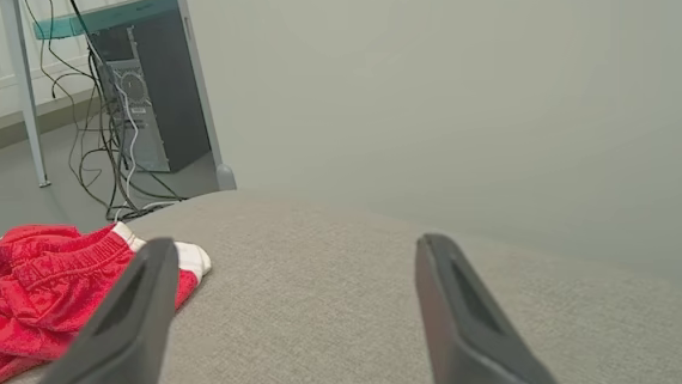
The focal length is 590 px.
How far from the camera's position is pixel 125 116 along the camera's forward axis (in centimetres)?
163.0

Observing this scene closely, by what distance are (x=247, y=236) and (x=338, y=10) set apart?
15.50 inches

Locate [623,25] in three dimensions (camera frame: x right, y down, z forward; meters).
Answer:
(0.265, -0.157, 0.570)

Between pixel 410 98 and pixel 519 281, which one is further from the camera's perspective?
pixel 410 98

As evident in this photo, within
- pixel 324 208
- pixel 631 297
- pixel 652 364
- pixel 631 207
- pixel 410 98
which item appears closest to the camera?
pixel 652 364

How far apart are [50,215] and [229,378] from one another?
1.531 m

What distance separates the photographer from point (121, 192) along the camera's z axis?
1.703 metres

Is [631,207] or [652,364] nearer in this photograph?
[652,364]

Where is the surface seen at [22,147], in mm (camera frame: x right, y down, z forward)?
(-1274, -174, 2257)

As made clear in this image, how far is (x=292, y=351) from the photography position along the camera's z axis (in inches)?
13.07

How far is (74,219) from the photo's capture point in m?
1.584

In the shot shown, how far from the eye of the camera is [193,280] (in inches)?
15.76

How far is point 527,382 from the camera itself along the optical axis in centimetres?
7.8

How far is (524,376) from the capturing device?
0.260 ft

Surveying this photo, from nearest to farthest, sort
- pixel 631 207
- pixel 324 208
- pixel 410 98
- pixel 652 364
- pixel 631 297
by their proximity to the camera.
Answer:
pixel 652 364, pixel 631 297, pixel 324 208, pixel 631 207, pixel 410 98

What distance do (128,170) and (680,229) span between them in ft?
4.916

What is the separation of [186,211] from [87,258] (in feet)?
0.669

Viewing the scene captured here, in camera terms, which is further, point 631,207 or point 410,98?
point 410,98

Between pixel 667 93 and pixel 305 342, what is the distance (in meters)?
0.436

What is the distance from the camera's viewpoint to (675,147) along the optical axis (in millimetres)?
587

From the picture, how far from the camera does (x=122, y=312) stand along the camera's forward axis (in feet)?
0.282

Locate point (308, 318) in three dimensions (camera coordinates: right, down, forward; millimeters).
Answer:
(-20, 76, 361)

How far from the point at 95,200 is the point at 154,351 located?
5.748 feet
